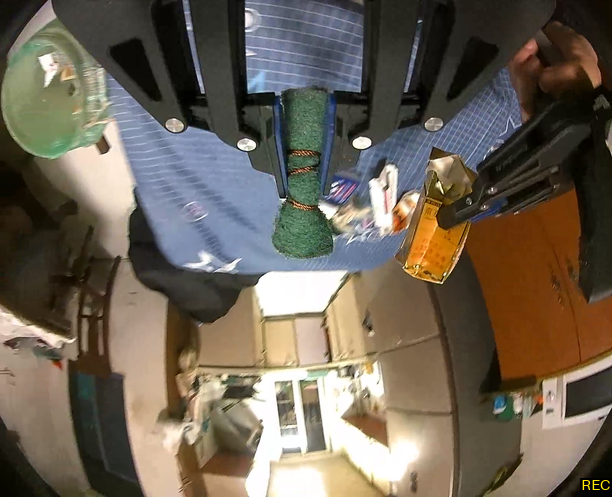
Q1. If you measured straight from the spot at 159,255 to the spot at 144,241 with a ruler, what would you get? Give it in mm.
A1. around 159 millimetres

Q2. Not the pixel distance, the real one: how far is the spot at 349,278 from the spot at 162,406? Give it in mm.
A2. around 1850 millimetres

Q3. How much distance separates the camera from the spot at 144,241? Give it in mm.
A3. around 1103 millimetres

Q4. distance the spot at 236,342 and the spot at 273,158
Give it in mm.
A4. around 1705 millimetres

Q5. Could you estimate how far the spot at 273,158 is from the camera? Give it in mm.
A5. around 86 millimetres

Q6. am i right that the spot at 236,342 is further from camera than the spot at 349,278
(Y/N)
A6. N

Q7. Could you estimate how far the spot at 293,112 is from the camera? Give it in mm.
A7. around 88 millimetres

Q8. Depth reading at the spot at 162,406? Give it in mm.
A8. around 981 millimetres

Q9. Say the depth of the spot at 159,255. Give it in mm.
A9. around 1072 millimetres

